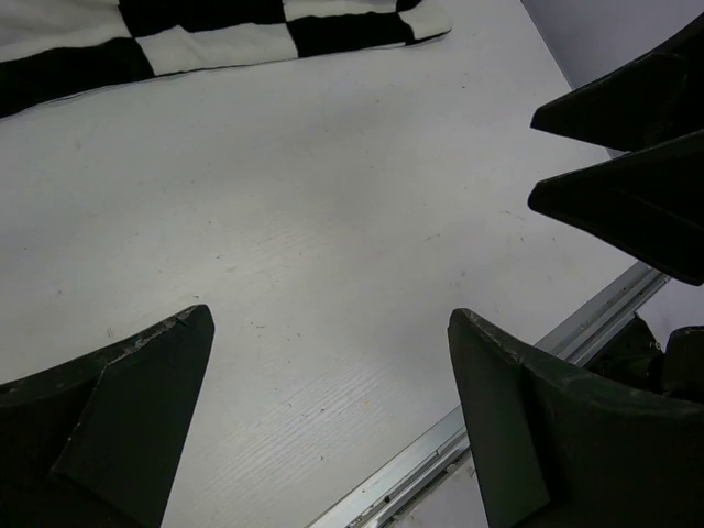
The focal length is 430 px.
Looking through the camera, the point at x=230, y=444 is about 13 in away.
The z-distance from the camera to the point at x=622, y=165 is 7 in.
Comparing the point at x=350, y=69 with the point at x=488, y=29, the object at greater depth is the point at x=488, y=29.
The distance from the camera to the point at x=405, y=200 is 18 in.
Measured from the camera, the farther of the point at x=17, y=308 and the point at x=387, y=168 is the point at x=387, y=168.
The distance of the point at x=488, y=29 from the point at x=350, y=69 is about 9 in.
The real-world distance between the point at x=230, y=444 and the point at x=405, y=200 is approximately 11 in.
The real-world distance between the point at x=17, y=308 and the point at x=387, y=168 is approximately 13 in.
